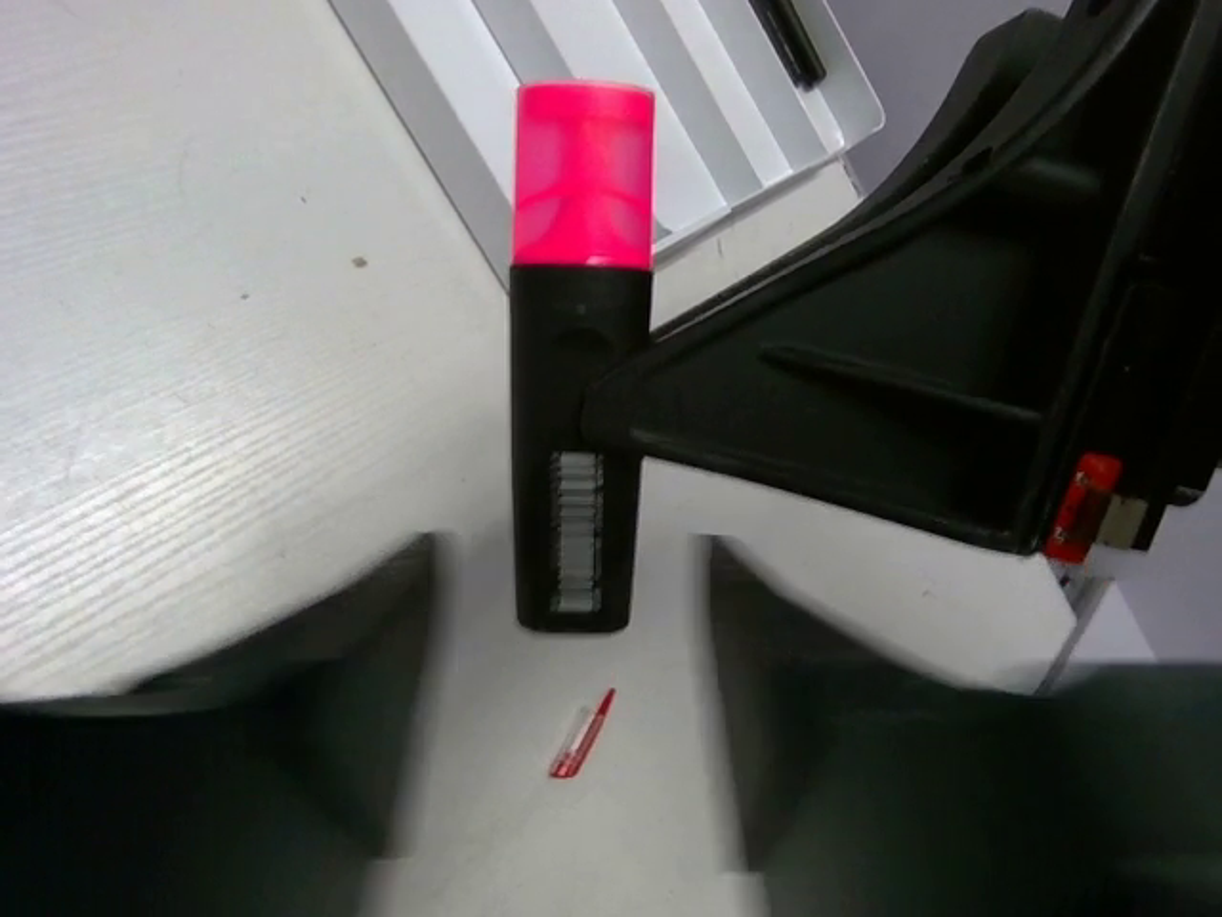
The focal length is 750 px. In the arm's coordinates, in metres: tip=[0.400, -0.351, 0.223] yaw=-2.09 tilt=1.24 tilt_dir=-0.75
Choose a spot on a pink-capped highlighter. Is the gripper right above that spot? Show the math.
Pink-capped highlighter: pixel (583, 191)
Where the gripper would land: (569, 550)
Offset right in the image ≈ -0.015 m
Offset up in the image ≈ 0.061 m
Image right, in the arm's axes = (cos(yaw), sin(yaw)) = (cos(-2.09), sin(-2.09)) = (-0.496, -0.868)
Image up, in the arm's axes = (-sin(yaw), cos(yaw)) = (0.868, -0.496)
Move = offset right × image right + offset up × image up = -0.015 × (-0.496, -0.868) + 0.061 × (0.868, -0.496) = (0.060, -0.017) m
Goal = tip + move = (0.400, -0.351) + (0.060, -0.017) = (0.460, -0.368) m
Length of the move = √(0.060² + (-0.017)²) = 0.062 m
Lined up (within 0.02 m)? 0.062 ≥ 0.02, so no
